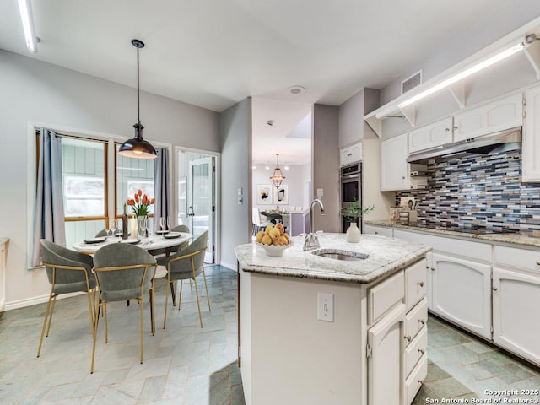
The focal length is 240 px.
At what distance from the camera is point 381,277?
1.10 metres

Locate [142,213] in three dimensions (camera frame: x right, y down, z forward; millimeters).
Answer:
(-1369, 113, 2600)

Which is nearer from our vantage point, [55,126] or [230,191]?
[55,126]

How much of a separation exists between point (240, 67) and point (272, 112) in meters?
1.54

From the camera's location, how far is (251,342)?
1.16m

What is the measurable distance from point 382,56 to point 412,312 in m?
2.70

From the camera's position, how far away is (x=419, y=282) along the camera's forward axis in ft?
4.83

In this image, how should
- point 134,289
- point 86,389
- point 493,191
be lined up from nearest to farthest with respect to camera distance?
point 86,389 < point 134,289 < point 493,191

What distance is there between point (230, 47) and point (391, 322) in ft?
9.37

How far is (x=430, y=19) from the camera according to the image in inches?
86.4

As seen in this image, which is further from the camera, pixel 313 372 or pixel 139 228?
pixel 139 228

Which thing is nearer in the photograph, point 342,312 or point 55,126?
point 342,312

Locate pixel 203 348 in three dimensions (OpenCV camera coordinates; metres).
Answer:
(-0.55, 1.21, 2.01)

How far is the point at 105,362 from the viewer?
1827 millimetres

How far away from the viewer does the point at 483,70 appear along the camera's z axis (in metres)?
2.20

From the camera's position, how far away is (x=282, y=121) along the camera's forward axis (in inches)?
198

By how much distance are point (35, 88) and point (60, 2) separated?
4.35 feet

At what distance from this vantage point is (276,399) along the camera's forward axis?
1146 mm

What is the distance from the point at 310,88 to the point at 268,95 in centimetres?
67

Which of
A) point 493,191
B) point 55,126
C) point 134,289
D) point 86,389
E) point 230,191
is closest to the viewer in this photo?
point 86,389

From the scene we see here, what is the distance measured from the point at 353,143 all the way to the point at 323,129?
1.95 ft

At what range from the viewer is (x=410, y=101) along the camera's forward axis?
260 centimetres

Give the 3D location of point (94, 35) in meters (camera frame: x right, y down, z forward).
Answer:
(-1.77, -1.67, 2.44)
